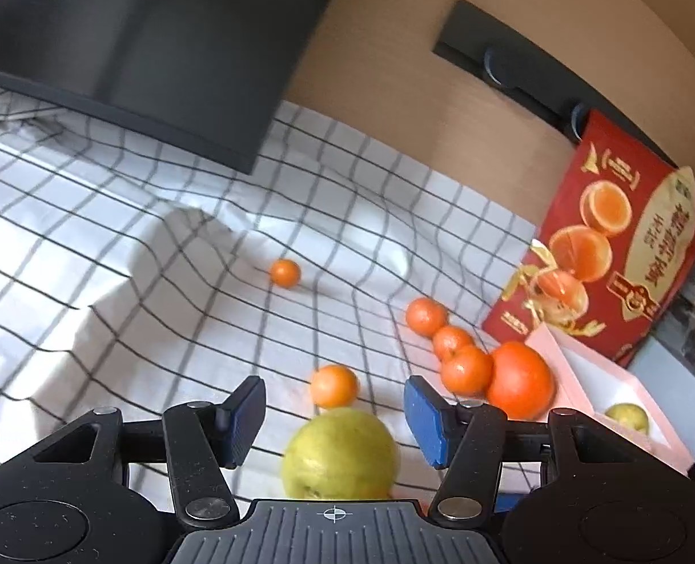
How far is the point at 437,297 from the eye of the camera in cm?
54.4

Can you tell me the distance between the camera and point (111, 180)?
1.091ft

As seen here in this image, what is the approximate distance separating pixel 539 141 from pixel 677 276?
0.299 metres

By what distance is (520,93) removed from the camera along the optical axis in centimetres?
50.8

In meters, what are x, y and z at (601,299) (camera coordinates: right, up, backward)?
(0.350, -0.025, -0.515)

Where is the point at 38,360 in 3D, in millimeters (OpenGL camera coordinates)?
(-173, -44, -192)

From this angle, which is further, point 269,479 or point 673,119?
point 673,119

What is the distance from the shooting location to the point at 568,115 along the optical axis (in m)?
0.509

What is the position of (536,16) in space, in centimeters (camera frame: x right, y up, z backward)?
(26.2, 36.2, -46.1)

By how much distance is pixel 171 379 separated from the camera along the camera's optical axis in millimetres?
248

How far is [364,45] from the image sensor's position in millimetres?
481

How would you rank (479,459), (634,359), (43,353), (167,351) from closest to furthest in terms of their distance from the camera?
1. (479,459)
2. (43,353)
3. (167,351)
4. (634,359)

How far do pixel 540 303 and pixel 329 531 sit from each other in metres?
0.555

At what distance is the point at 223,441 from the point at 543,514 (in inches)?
2.92

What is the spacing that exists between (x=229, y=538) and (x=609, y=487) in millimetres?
64

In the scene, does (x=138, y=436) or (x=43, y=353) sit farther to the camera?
(x=43, y=353)

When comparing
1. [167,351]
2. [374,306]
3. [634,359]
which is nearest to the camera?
[167,351]

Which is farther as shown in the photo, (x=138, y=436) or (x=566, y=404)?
(x=566, y=404)

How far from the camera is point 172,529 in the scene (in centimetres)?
5.4

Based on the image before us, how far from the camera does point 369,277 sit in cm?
49.6

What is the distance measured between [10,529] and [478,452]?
8.6 cm

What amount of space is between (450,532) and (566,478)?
2.6 cm

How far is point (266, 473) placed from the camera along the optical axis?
21.9cm
